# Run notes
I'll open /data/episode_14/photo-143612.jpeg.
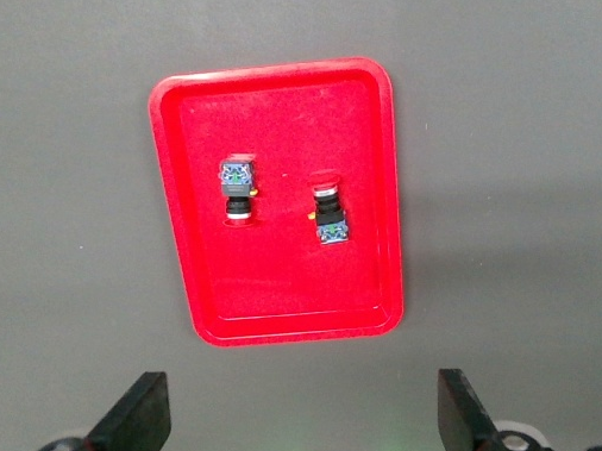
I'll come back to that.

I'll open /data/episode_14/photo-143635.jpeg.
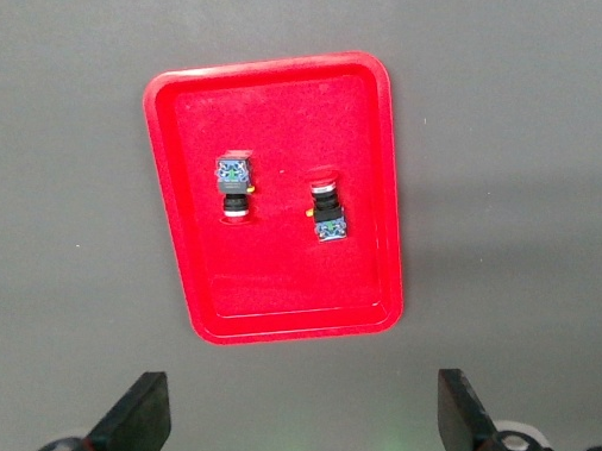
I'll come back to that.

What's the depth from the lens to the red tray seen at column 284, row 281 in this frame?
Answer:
588mm
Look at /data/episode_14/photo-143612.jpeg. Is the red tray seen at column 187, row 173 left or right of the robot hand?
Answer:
left
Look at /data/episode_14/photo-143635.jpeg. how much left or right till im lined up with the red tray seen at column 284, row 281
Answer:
left 53mm
